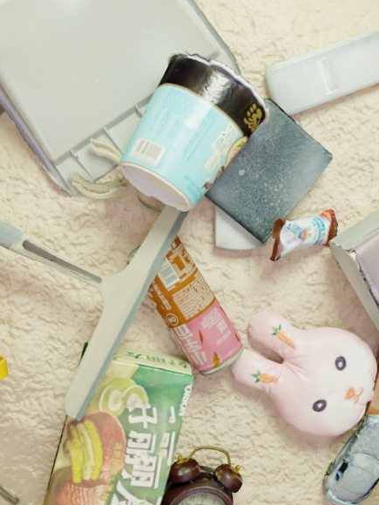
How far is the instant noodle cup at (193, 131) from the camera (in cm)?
74.8
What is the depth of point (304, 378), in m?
0.840
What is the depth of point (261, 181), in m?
0.812
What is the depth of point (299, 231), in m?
0.824
